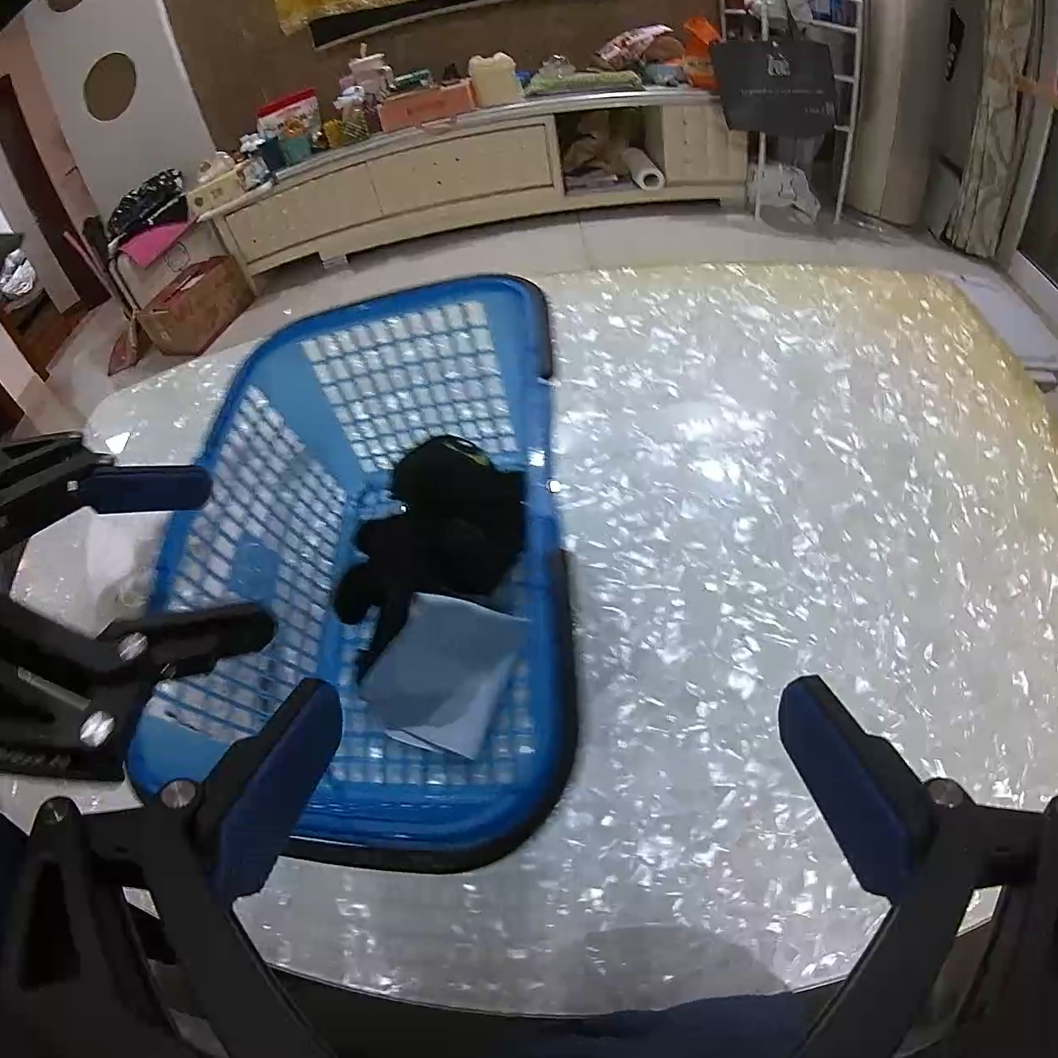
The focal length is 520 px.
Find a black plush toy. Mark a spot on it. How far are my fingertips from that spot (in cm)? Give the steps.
Where the fingertips would meet: at (568, 673), depth ~ 12.9 cm
Black plush toy: at (447, 529), depth ~ 25.6 cm
Forward = object depth - fingertip depth = 25.6 - 12.9 = 12.7 cm
Right of the fingertips ~ -5.9 cm
Down from the fingertips ~ -3.7 cm
Total distance = sqrt(forward**2 + right**2 + down**2) = sqrt(12.7**2 + (-5.9)**2 + (-3.7)**2) = 14.5 cm
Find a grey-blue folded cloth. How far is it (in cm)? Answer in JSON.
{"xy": [443, 674], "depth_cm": 24.4}
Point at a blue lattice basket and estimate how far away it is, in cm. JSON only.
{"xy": [431, 296], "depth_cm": 24.7}
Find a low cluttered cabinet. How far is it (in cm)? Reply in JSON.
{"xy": [474, 170], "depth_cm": 124.0}
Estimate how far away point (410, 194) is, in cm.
127.3
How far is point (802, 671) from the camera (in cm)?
24.2
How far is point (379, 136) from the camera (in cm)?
109.7
